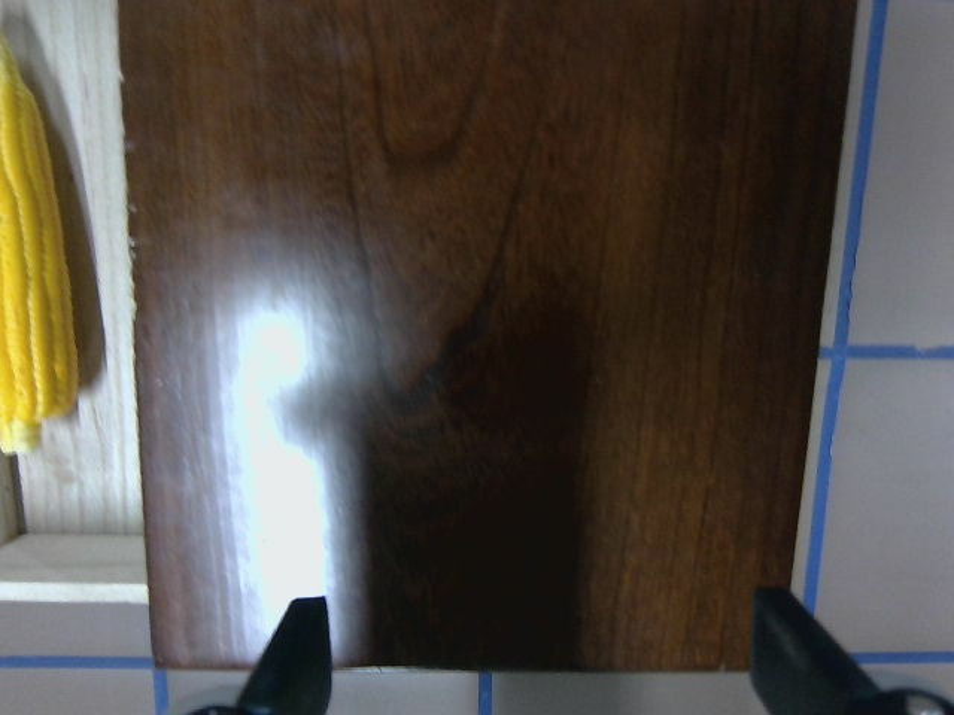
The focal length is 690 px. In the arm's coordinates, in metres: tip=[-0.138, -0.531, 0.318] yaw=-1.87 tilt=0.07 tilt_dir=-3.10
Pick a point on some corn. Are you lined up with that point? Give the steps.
Corn: pixel (38, 343)
Where the gripper would land: (508, 468)
Gap right in the image ~ -0.244 m
Gap up in the image ~ 0.032 m
Image right, in the arm's axes = (cos(yaw), sin(yaw)) = (cos(-1.87), sin(-1.87)) = (-0.295, -0.956)
Image up, in the arm's axes = (-sin(yaw), cos(yaw)) = (0.956, -0.295)
Move = gap right * image right + gap up * image up = -0.244 * (-0.295, -0.956) + 0.032 * (0.956, -0.295) = (0.103, 0.224) m
Target = tip + move = (-0.138, -0.531) + (0.103, 0.224) = (-0.035, -0.307) m
Length of the move = sqrt(0.103**2 + 0.224**2) = 0.247 m
Lined up (within 0.02 m)? 0.247 >= 0.02, so no
